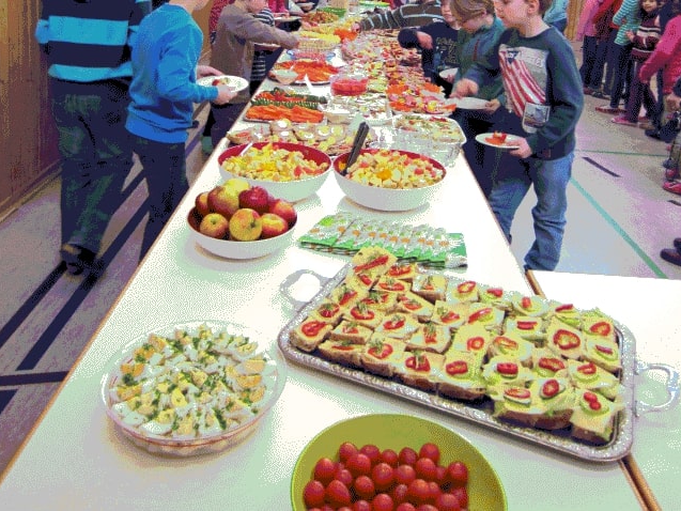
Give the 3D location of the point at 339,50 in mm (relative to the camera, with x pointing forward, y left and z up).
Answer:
(4598, 8, 1500)

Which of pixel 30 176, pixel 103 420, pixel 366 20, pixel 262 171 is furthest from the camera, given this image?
pixel 366 20

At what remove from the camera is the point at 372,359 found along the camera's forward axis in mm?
1171

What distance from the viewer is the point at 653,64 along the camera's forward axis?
5.43 meters

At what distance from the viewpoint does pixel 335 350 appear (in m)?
1.21

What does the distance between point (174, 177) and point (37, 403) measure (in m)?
1.20

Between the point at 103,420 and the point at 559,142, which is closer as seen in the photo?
the point at 103,420

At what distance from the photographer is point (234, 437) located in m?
1.02

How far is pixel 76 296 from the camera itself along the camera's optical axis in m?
2.99

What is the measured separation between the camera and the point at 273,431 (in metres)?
1.08

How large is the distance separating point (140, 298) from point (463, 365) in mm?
743

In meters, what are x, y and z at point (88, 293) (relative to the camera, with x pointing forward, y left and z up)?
(3.03, 1.22, -0.18)

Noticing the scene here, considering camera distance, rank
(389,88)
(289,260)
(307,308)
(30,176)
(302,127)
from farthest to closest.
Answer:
(30,176) > (389,88) > (302,127) > (289,260) > (307,308)

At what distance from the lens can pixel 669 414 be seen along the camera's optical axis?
117cm

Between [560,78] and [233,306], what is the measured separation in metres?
1.75

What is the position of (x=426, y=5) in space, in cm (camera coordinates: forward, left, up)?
(549, -75, 218)

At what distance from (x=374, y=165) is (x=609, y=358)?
1057mm

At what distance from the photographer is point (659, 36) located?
6155mm

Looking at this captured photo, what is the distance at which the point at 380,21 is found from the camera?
18.5 ft

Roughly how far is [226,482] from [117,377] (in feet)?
0.88

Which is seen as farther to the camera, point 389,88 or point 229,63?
point 229,63

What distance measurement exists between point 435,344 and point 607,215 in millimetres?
3553

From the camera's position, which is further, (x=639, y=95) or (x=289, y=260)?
(x=639, y=95)
